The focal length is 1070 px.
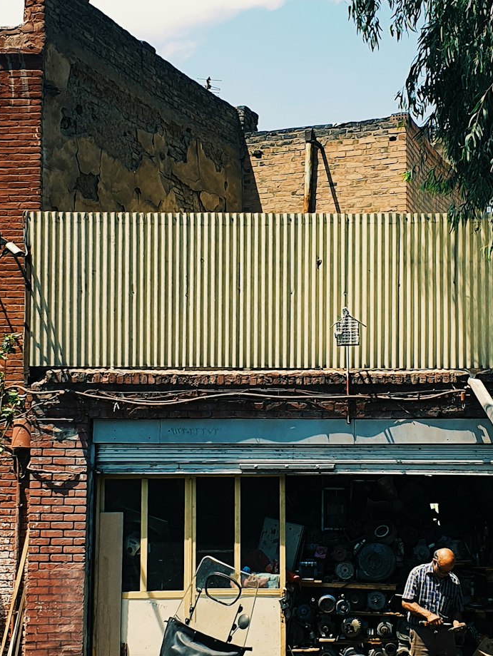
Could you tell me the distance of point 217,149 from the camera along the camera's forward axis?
62.8ft

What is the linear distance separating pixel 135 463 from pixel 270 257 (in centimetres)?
272

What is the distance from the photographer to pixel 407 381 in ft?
37.7

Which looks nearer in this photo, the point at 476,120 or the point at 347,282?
the point at 476,120

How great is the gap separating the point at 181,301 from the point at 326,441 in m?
2.24

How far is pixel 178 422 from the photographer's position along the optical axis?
38.2 feet

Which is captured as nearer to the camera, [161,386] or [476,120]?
[476,120]

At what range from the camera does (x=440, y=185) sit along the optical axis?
11.8m

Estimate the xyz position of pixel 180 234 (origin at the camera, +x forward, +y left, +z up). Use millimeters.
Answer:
(12007, 735, 1049)

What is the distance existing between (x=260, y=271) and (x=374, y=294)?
1.29 metres

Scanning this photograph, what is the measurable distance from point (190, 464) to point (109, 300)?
6.70 ft

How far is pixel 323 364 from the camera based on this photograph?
11.7 m

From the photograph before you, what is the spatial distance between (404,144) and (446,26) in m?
10.9

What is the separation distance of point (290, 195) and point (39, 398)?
33.9 ft

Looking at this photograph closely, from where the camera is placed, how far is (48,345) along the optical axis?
11874 mm

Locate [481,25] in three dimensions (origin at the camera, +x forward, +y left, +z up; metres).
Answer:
(9.52, -2.07, 2.67)

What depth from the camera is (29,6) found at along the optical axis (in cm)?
1322

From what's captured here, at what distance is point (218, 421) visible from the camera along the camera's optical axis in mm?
11619

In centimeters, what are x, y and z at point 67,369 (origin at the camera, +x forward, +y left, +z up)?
(1181, 198, -45)

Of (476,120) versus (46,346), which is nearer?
(476,120)

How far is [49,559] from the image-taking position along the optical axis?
11324mm
